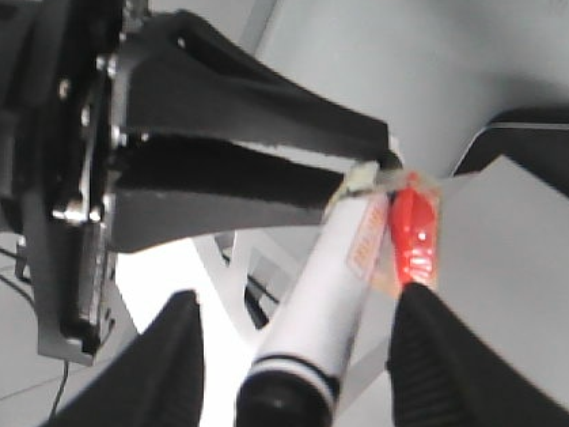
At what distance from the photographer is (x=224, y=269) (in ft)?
1.789

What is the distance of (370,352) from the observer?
1.871 ft

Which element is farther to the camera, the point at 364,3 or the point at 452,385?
the point at 364,3

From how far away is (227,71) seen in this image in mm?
192

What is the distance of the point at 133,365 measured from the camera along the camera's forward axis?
0.091m

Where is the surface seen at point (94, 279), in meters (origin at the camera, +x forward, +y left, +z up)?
(0.213, 0.059, -0.020)

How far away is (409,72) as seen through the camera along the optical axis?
118.5 centimetres

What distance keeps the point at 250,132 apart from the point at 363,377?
1.277ft

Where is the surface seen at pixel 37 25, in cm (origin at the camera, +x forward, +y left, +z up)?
(16.2, 6.1, 4.6)

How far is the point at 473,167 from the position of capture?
966 mm

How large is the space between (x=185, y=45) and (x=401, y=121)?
3.472 feet

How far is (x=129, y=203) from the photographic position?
17.7 centimetres

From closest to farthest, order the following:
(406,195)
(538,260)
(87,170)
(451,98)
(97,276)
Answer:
(406,195), (87,170), (97,276), (538,260), (451,98)

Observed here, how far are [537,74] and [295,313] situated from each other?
1023mm

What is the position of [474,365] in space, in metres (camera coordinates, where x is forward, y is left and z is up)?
(0.087, -0.024, -0.019)

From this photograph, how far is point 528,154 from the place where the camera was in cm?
92.2

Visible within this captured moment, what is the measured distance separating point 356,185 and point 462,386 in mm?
81

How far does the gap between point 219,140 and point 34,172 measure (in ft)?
0.167

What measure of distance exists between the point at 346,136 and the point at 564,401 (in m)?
0.557

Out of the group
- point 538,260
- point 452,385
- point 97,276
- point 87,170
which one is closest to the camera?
point 452,385

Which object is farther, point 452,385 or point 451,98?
point 451,98

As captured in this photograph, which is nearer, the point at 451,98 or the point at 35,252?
the point at 35,252

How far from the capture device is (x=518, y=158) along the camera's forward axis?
3.048ft
